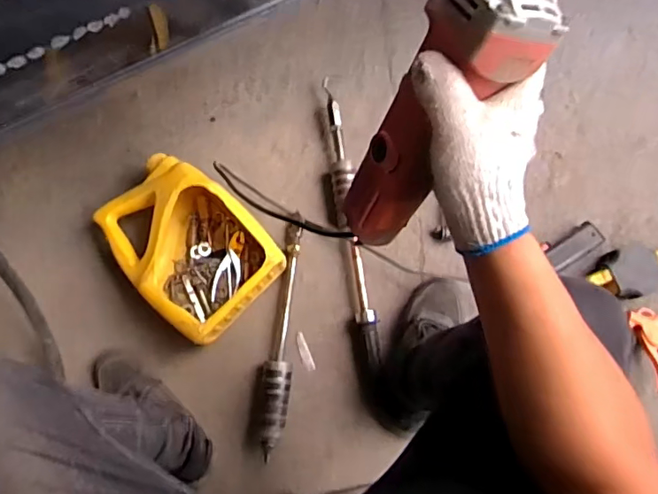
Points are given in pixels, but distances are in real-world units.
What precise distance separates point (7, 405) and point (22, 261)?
1.818ft

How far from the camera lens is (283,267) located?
87.2 cm

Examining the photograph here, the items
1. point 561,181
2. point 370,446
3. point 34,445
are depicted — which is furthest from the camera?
point 561,181

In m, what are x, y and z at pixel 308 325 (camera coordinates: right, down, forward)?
(-0.036, 0.133, 0.893)

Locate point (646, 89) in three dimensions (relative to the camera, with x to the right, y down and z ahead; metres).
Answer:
(0.604, -0.301, 1.000)

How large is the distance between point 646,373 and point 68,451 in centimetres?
85.6

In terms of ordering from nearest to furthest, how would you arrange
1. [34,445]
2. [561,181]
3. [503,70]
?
[503,70], [34,445], [561,181]

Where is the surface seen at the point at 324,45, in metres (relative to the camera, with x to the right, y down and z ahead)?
(-0.009, -0.394, 1.005)

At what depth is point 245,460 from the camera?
0.865m

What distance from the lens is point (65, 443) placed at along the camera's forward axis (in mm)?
456

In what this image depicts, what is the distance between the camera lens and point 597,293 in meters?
0.453

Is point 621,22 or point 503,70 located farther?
point 621,22

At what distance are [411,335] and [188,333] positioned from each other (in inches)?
13.48

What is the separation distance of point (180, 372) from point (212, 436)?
0.393ft

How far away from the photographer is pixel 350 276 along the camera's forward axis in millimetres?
898

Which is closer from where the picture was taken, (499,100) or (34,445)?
(499,100)

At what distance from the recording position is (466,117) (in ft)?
1.036

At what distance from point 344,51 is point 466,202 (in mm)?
746

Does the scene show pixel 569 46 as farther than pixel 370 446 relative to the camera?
Yes

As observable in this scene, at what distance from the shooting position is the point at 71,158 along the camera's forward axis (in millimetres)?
930

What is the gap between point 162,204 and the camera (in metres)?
0.832

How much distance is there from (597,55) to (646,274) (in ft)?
1.402

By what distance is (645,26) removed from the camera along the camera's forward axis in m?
1.027
